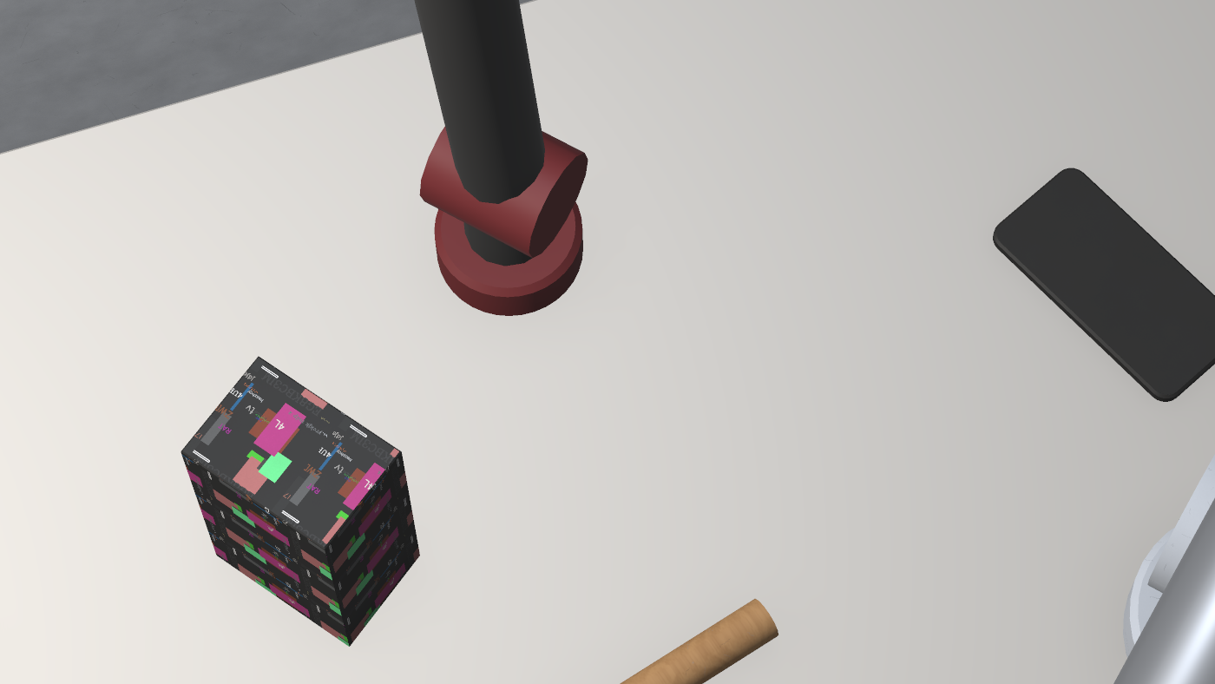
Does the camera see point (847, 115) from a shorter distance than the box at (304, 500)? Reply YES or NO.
NO
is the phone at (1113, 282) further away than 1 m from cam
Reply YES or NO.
YES
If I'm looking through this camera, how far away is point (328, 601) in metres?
1.79 m
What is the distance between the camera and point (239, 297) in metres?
1.94 m
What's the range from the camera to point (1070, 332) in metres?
1.92 m
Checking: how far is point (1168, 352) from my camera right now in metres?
1.91 m
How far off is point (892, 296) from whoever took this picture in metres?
1.93 m
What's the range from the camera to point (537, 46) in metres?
2.00 m
